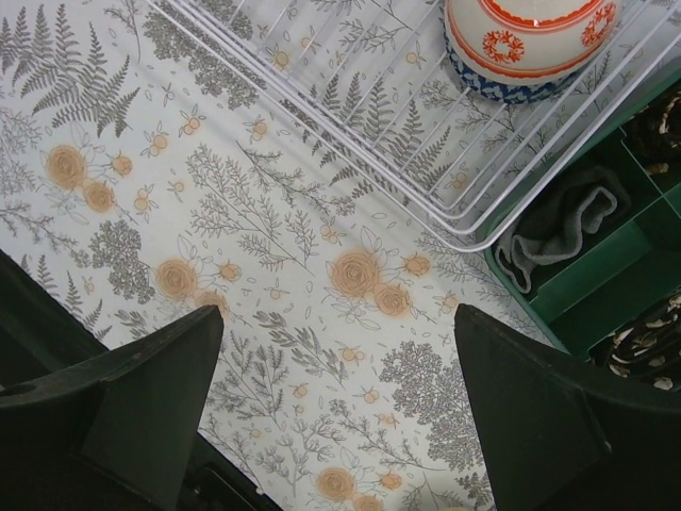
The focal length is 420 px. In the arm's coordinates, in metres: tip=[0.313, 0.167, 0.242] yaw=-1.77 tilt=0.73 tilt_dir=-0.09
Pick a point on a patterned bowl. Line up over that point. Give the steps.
Patterned bowl: at (516, 50)
Spot straight below the gripper: (367, 243)
Offset right in the image ≈ 0.098 m
Offset up in the image ≈ 0.133 m
Image right, in the arm's axes = (cos(yaw), sin(yaw)) = (cos(-1.77), sin(-1.77)) = (-0.198, -0.980)
Image up, in the arm's axes = (-sin(yaw), cos(yaw)) = (0.980, -0.198)
Move = offset right × image right + offset up × image up = 0.098 × (-0.198, -0.980) + 0.133 × (0.980, -0.198) = (0.111, -0.122) m
Goal = tip + move = (0.313, 0.167) + (0.111, -0.122) = (0.424, 0.045) m
Distance to move = √(0.111² + (-0.122)²) = 0.165 m
Already lined up (within 0.02 m)? 0.165 ≥ 0.02, so no
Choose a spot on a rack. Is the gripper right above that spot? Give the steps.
Rack: at (386, 58)
Spot straight below the gripper: (367, 243)
Offset right in the image ≈ 0.016 m
Offset up in the image ≈ 0.155 m
Image right, in the arm's axes = (cos(yaw), sin(yaw)) = (cos(-1.77), sin(-1.77)) = (-0.198, -0.980)
Image up, in the arm's axes = (-sin(yaw), cos(yaw)) = (0.980, -0.198)
Move = offset right × image right + offset up × image up = 0.016 × (-0.198, -0.980) + 0.155 × (0.980, -0.198) = (0.149, -0.046) m
Goal = tip + move = (0.313, 0.167) + (0.149, -0.046) = (0.462, 0.121) m
Distance to move = √(0.149² + (-0.046)²) = 0.156 m
Lined up (within 0.02 m)? 0.156 ≥ 0.02, so no
